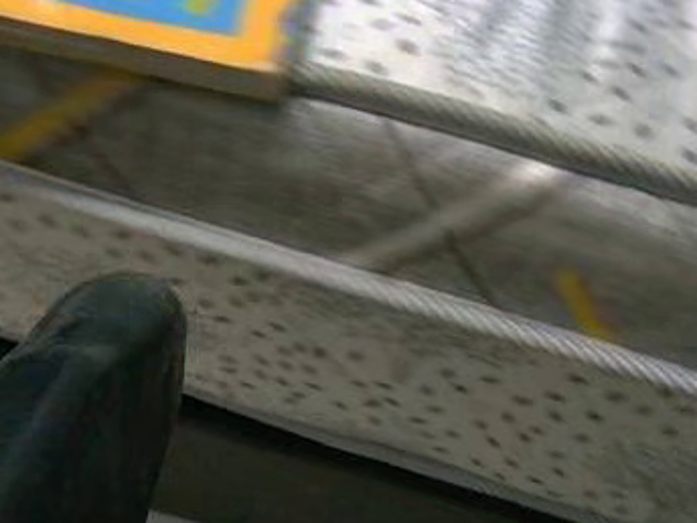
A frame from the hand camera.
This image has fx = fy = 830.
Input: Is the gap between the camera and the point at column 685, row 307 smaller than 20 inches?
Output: Yep.
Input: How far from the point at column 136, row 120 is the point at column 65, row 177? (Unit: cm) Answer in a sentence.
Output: The segment joining the point at column 65, row 177 and the point at column 136, row 120 has a length of 4.4 centimeters.
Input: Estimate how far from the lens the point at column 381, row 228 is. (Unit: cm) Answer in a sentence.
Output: Looking through the camera, the point at column 381, row 228 is about 30.8 centimeters away.
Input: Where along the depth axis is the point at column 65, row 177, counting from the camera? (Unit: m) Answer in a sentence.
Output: Relative to the camera, the point at column 65, row 177 sits at a depth of 0.329 meters.
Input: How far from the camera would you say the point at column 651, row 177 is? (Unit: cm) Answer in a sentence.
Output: The range from the camera to the point at column 651, row 177 is 28.8 centimeters.
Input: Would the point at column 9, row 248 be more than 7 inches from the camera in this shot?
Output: Yep.
